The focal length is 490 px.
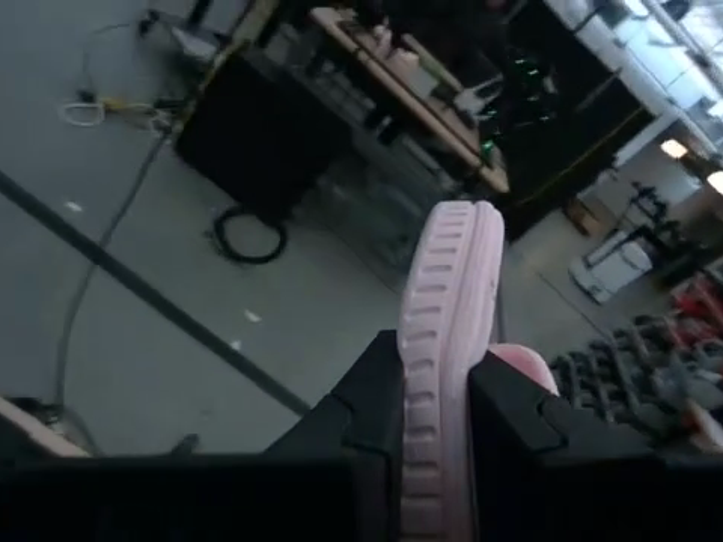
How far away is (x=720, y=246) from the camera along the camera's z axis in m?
4.342

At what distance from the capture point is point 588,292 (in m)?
4.730

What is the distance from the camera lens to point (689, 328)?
2.917 meters

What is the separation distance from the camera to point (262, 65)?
85.97 inches

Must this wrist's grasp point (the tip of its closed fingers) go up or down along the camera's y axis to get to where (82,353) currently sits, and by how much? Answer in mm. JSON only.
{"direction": "down", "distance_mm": 211}

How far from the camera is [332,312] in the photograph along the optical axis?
91.59 inches

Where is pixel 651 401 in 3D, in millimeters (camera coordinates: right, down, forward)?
(1693, 761, 2755)

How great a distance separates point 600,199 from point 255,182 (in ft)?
12.250

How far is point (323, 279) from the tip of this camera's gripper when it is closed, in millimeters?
2346

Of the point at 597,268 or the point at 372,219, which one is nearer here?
the point at 372,219

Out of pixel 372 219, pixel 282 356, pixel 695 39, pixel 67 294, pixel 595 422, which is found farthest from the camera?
pixel 695 39

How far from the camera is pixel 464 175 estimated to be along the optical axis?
255.6 centimetres

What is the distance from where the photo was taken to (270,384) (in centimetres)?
177.2

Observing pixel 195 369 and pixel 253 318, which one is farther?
pixel 253 318

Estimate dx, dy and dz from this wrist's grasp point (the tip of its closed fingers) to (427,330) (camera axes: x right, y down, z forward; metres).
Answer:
(-0.002, -0.009, -0.019)

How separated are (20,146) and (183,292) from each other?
74.6 centimetres

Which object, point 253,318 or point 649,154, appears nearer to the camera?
point 253,318

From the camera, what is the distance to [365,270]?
2.801m

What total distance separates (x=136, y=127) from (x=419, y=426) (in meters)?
2.479

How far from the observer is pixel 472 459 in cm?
8.1

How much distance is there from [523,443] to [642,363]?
3.499 m

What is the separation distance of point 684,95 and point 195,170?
4.345 metres

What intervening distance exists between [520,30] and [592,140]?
0.976m

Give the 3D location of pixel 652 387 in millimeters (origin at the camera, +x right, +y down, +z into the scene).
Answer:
(1723, 690, 2791)

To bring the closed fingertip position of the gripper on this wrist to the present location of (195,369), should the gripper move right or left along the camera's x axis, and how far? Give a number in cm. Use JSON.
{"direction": "left", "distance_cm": 55.6}

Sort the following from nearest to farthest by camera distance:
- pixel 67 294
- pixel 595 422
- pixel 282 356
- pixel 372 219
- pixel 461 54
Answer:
pixel 595 422 < pixel 67 294 < pixel 282 356 < pixel 461 54 < pixel 372 219

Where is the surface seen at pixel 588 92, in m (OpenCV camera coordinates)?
(1.677, -1.320, 3.535)
